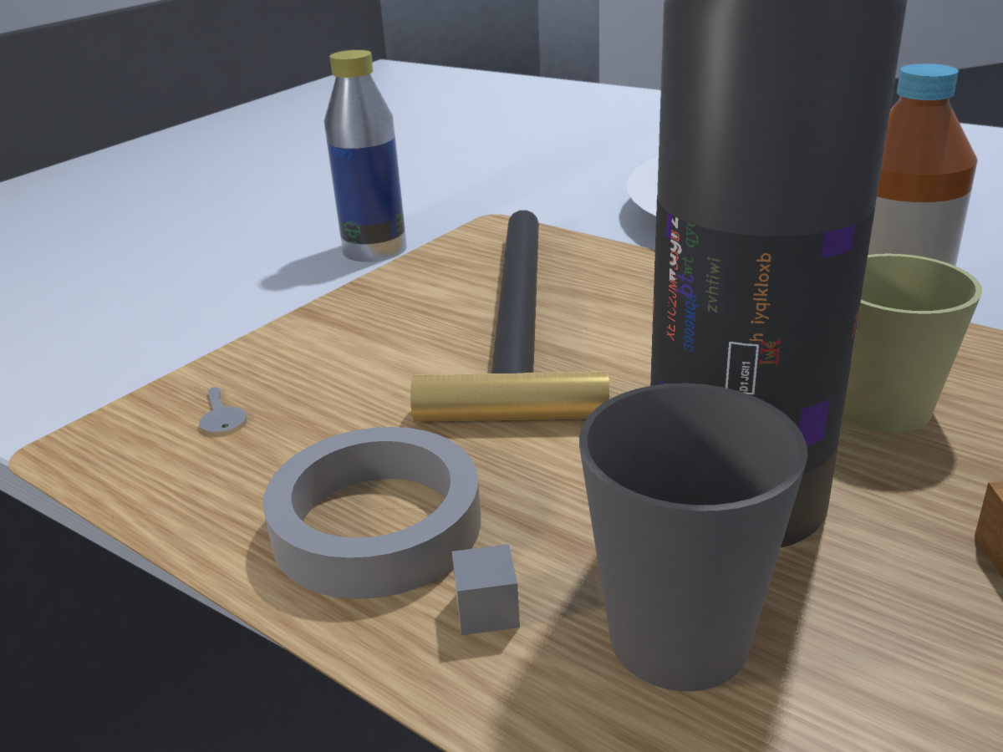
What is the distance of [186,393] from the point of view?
58.9 centimetres

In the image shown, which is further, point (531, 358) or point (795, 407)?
point (531, 358)

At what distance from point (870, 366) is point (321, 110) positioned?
2.759 ft

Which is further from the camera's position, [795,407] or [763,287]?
[795,407]

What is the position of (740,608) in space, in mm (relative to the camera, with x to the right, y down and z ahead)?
(87, 85, 349)

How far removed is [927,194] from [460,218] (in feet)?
1.309

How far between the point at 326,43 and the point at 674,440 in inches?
42.15

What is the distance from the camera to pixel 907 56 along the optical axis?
3.812 metres

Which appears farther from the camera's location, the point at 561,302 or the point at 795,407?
the point at 561,302

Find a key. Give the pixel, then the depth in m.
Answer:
(221, 417), 0.558 m

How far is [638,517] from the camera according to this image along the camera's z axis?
324 mm

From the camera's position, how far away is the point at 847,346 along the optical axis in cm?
40.4

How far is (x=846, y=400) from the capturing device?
1.718 feet

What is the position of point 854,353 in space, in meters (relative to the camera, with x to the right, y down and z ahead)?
(0.185, -0.012, 0.502)

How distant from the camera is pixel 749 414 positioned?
371mm

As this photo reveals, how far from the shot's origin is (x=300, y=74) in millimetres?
1273

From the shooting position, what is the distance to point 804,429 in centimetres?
41.0

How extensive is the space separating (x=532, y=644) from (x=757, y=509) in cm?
12.8
